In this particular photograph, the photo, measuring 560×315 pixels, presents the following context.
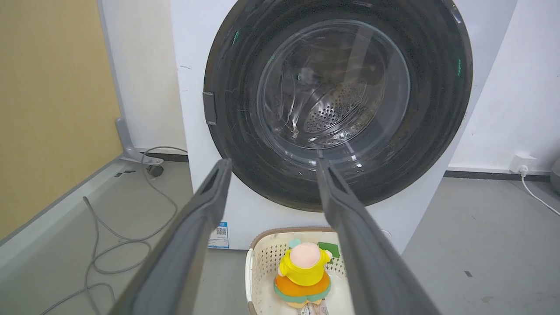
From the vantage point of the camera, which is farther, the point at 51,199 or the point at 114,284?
the point at 51,199

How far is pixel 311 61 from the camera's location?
0.422 meters

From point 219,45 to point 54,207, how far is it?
83.8 centimetres

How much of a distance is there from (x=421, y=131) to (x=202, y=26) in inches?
18.27

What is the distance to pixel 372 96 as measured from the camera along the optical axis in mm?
463

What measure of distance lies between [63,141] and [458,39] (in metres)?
1.105

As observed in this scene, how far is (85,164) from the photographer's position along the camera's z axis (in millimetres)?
801

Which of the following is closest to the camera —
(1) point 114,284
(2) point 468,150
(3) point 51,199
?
(1) point 114,284

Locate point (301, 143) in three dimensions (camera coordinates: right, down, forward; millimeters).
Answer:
(55, -24, 515)

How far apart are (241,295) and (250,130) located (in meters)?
0.431

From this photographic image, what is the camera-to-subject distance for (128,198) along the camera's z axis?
2.779 ft

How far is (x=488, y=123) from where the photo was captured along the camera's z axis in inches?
38.03

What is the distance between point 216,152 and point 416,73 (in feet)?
1.417

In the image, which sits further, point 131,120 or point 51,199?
point 131,120

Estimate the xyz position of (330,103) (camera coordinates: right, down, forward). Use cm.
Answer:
(11.6, -11.1, 47.3)

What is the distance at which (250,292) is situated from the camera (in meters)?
0.406

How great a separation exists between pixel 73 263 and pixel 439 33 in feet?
3.372

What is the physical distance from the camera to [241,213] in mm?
565

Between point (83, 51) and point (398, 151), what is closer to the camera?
point (398, 151)

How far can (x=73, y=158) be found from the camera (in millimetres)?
752

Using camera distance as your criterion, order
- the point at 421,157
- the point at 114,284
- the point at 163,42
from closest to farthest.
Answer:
the point at 421,157 → the point at 114,284 → the point at 163,42

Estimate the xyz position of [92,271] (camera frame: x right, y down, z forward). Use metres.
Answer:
(-0.524, 0.332, 0.579)

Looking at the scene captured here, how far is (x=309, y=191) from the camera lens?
0.493 m
